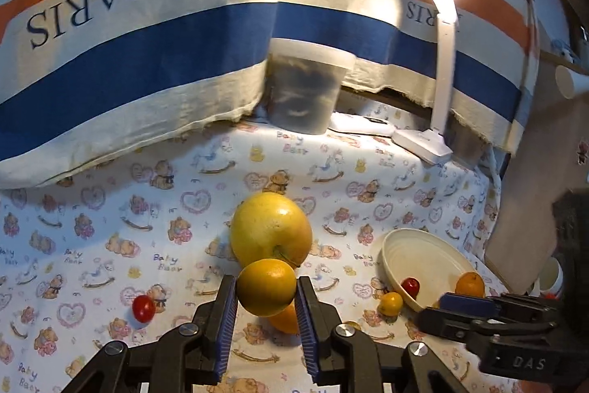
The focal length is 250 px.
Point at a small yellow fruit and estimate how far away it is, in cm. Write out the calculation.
Location: (265, 288)
Opposite edges: (266, 258), (266, 316)
Apparent size = 316 - 258 = 58 px
True size: about 2.7 cm
Distance = focal length * true size / apparent size = 250 * 2.7 / 58 = 11.6 cm
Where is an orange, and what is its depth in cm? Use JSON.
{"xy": [470, 283], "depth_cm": 25.0}
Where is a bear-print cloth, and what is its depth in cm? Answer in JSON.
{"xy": [60, 259], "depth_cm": 23.8}
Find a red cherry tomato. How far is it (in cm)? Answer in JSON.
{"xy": [143, 309], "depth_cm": 19.9}
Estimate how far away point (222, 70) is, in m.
0.185
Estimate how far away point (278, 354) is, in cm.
20.1
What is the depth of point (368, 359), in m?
0.062
